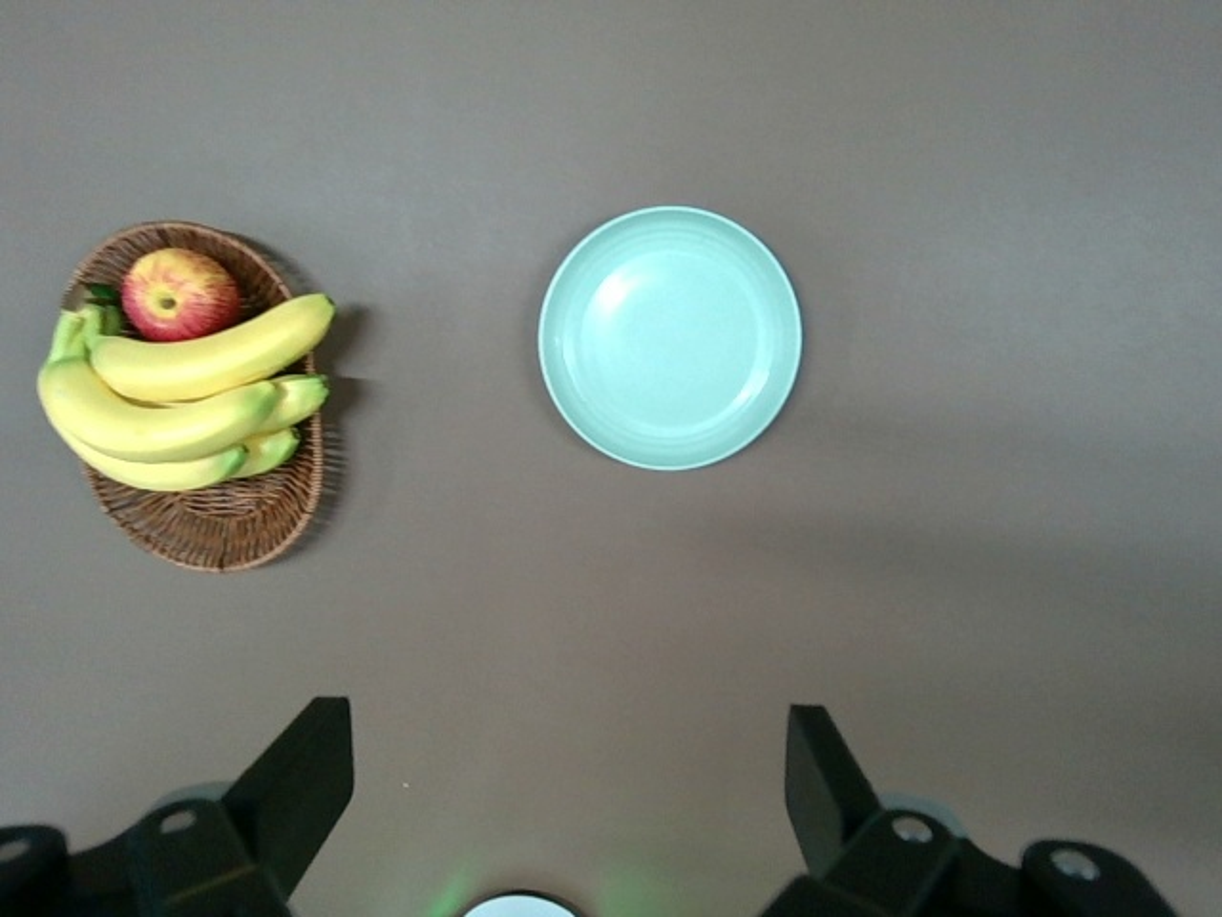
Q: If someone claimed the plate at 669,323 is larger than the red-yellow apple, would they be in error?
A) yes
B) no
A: B)
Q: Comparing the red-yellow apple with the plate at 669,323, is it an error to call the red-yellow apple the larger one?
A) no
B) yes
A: B)
